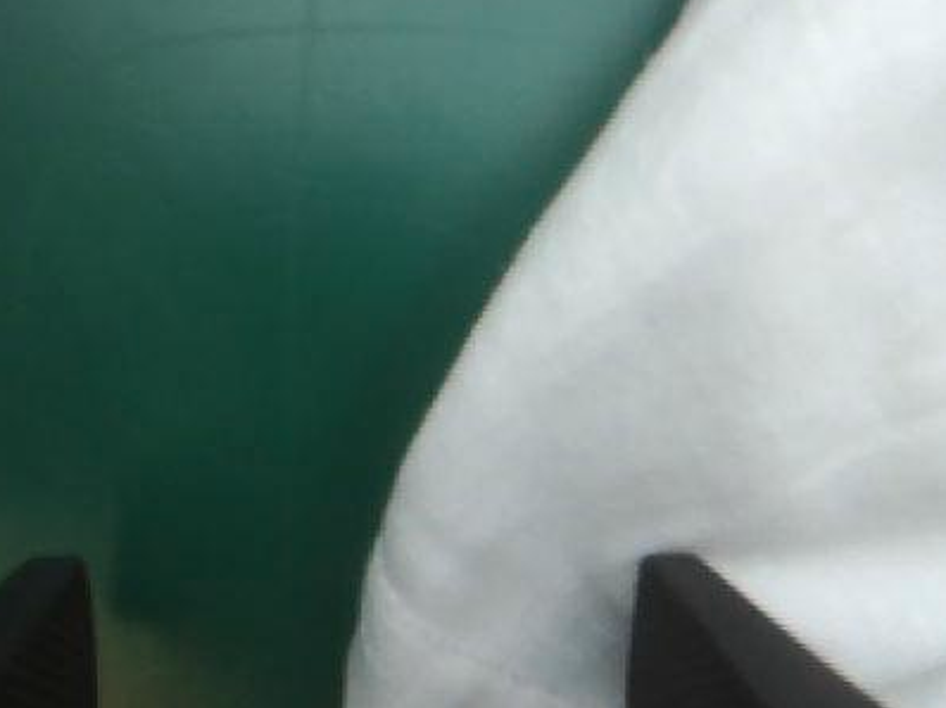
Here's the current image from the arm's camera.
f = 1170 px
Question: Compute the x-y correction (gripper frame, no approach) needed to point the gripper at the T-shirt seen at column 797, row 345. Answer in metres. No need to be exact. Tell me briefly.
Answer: Just 0.04m right and 0.03m up.

